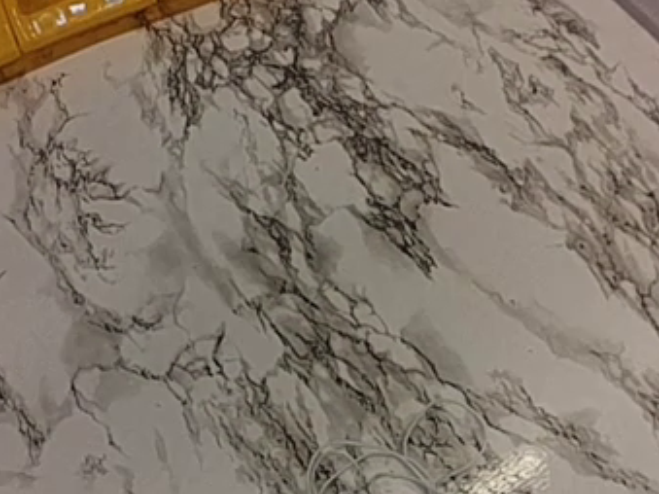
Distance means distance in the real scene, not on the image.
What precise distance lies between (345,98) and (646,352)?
28.0cm

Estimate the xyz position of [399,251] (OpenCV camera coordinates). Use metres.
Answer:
(0.045, 0.003, 0.430)

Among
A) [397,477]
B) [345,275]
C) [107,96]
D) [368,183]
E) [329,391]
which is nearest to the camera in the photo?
[397,477]

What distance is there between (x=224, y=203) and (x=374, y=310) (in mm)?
126

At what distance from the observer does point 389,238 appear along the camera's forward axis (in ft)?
1.426

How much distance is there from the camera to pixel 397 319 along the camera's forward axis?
40.7 centimetres

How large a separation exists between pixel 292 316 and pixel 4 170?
0.826ft

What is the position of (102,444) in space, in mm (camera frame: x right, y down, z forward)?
(-133, 114, 365)

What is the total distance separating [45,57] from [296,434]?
376 millimetres

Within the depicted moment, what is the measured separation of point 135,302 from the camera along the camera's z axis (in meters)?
0.412

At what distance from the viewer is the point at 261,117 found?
0.486m

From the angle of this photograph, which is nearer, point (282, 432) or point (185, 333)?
point (282, 432)

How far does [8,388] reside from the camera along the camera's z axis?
0.381m

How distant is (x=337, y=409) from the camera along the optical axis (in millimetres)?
378

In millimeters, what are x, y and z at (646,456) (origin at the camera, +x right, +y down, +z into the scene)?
(193, 124, 361)

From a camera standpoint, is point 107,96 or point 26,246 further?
point 107,96

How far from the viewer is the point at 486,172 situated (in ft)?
1.519

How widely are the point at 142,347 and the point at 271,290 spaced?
0.285 feet

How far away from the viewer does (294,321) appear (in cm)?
40.5

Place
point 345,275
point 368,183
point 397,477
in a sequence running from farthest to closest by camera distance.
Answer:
point 368,183, point 345,275, point 397,477

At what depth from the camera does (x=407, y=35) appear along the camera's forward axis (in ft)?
1.744

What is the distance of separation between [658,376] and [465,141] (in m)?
0.212

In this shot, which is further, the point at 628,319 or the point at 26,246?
the point at 26,246
